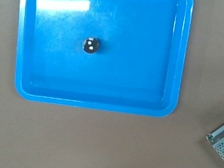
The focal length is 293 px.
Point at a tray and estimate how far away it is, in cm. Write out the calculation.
Position in the image: (97, 103)
Endpoints: (18, 31), (186, 52)
Apparent size = √((186 − 18)² + (52 − 31)²) = 169 px
Physical size ≈ 33.6 cm
Distance = focal length × physical size ÷ apparent size = 293 × 33.6 ÷ 169 = 58.3 cm
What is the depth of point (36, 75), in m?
0.620
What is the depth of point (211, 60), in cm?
60.9
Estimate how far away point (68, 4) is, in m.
0.592
